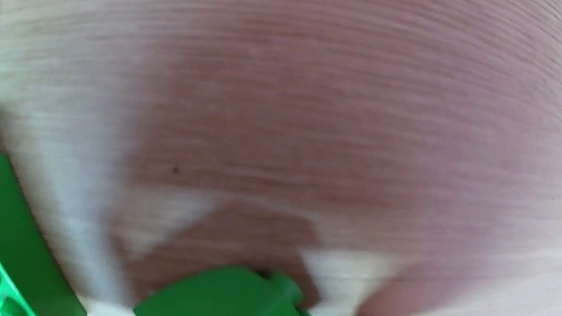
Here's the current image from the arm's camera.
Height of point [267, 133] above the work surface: 0 inches
